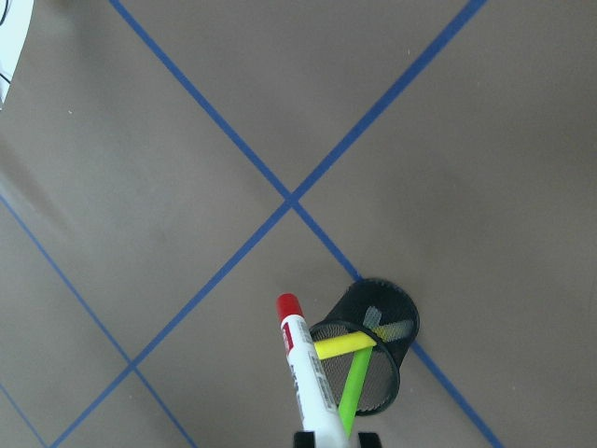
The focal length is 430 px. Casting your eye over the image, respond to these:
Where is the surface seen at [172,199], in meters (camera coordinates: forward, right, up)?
(0.530, -0.156, 0.029)

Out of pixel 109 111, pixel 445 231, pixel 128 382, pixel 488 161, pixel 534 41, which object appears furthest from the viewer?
pixel 128 382

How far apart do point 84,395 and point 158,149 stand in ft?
1.645

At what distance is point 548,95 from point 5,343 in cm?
96.7

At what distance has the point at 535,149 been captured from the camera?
1.120 feet

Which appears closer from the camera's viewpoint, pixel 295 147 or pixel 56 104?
pixel 295 147

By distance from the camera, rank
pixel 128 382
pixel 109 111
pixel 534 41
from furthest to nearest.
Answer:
pixel 128 382, pixel 109 111, pixel 534 41

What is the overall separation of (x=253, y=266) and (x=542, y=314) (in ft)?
0.973

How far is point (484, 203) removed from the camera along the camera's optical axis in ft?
1.214

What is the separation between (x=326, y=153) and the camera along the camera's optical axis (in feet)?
1.383

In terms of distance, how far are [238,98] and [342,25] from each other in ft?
0.429

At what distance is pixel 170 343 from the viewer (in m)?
0.611

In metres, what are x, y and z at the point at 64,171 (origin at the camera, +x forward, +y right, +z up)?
(0.607, -0.330, 0.072)

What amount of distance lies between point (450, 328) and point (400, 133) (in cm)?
19.3

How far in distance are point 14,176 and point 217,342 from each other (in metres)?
0.415

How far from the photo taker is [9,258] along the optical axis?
0.736 m

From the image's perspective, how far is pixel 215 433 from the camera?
621 millimetres

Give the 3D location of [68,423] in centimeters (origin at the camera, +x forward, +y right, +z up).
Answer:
(80.6, -43.3, -37.7)

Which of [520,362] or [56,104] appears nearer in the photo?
[520,362]

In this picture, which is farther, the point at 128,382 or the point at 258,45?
the point at 128,382

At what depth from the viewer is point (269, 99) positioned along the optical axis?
0.433 m

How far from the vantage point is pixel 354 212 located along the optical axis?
0.426 meters

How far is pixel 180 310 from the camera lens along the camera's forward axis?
0.582 metres
